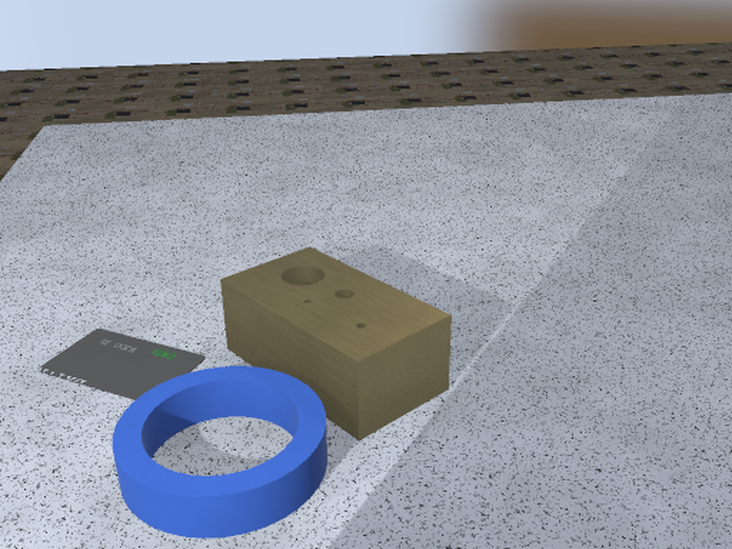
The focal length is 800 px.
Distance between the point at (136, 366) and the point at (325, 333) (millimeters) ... 134mm
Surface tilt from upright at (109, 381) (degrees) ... 90 deg
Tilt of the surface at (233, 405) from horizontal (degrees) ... 90 deg
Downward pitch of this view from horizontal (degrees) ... 26 deg
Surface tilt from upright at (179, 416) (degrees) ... 0 deg
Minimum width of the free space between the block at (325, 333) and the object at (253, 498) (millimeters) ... 9mm
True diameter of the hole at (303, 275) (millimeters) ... 26mm
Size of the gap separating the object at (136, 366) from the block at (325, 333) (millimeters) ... 16mm
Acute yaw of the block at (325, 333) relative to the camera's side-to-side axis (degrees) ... 48 deg
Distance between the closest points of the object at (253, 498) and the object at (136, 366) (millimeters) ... 19mm
